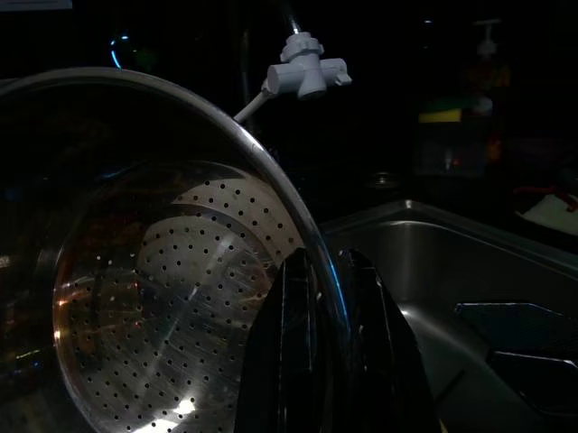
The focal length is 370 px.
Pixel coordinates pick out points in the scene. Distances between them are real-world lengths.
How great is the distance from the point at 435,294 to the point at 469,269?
7.2cm

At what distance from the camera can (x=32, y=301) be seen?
14.8cm

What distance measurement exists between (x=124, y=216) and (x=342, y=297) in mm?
106

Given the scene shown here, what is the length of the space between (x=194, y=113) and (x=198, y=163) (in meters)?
0.055

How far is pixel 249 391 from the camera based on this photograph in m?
0.065

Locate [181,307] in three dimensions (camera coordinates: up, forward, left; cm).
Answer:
(-3.7, 14.2, 4.2)

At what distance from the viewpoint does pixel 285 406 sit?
2.47 inches

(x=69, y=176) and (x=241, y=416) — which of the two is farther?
(x=69, y=176)

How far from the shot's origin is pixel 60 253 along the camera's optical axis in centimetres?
15.1

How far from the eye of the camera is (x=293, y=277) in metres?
0.085

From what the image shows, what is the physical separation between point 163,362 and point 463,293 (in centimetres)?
48.0

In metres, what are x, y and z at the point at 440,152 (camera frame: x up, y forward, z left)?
(0.103, 0.657, -0.266)

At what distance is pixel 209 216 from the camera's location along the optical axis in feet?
0.459

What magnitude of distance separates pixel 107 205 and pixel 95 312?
4.5 cm

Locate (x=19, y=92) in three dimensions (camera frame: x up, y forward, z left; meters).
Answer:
(0.031, 0.096, 0.070)

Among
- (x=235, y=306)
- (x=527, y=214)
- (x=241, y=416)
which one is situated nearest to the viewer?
(x=241, y=416)

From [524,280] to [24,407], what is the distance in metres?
0.495

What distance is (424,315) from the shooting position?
0.568 metres

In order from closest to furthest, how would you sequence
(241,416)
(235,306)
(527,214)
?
(241,416), (235,306), (527,214)

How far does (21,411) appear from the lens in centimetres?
14.4

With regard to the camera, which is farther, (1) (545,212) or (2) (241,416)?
(1) (545,212)

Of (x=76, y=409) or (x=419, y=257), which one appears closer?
(x=76, y=409)

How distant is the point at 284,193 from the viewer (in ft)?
0.269
